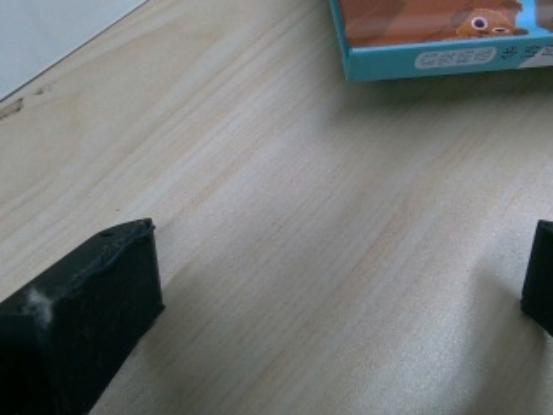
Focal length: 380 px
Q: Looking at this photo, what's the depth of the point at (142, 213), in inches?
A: About 4.3 inches.
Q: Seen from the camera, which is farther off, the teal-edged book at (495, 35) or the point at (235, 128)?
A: The point at (235, 128).
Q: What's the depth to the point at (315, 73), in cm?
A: About 13.1 centimetres.
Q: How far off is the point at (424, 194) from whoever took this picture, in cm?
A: About 10.7 centimetres.
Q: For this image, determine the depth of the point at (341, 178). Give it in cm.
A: About 11.1 centimetres.
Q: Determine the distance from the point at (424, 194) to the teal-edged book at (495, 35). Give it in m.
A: About 0.044 metres.
